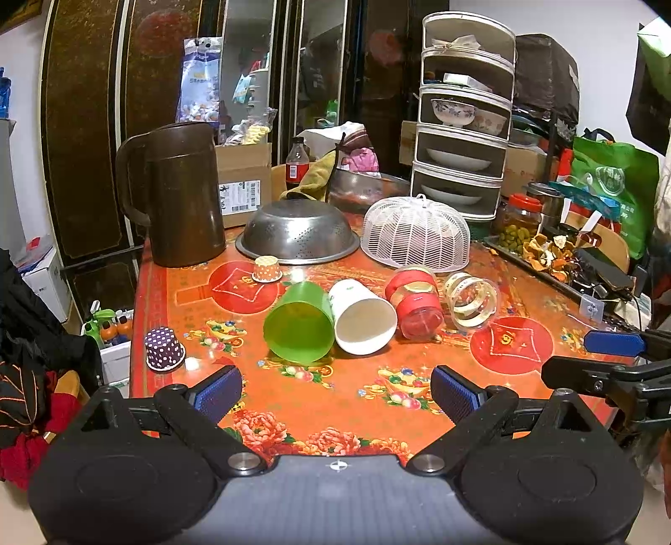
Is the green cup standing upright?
No, the green cup is lying on its side.
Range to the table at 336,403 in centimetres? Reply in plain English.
Its depth is about 29.1 centimetres.
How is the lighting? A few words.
Bright and fairly even
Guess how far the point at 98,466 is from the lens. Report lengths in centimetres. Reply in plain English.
I'd estimate 4.5 centimetres.
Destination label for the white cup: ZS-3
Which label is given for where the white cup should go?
The white cup should go to ZS-3.
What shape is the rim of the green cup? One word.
Round
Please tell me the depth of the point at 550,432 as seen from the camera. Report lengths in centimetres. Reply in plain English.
Somewhere near 6.1 centimetres.
